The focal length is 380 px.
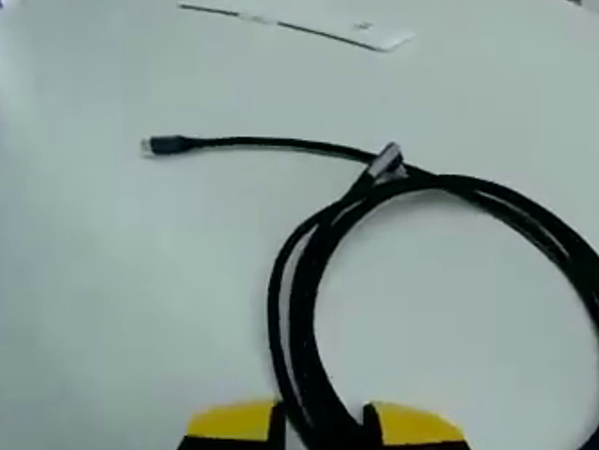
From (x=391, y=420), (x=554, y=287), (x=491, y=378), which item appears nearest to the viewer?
(x=391, y=420)

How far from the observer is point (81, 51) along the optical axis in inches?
14.20

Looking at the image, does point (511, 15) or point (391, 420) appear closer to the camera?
point (391, 420)

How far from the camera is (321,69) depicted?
0.269 meters

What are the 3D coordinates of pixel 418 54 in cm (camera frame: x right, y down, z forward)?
(9.7, -14.3, 28.7)

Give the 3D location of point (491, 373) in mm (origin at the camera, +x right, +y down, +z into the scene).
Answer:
(71, 54, 121)

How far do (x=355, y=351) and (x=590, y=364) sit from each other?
10.1 centimetres

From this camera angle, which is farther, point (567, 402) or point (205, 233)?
point (205, 233)

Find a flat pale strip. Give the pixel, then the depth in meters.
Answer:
(304, 22), 0.338 meters

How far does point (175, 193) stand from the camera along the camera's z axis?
0.191m

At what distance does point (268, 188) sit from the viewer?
18.9cm

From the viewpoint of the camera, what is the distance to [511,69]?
27.7 centimetres

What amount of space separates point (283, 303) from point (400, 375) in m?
0.052

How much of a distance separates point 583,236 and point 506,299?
68mm

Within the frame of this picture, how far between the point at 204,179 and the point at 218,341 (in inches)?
3.60

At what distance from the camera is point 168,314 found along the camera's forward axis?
0.146 meters

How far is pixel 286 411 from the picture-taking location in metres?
0.117

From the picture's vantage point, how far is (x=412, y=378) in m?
0.123

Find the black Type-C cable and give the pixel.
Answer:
(482, 207)
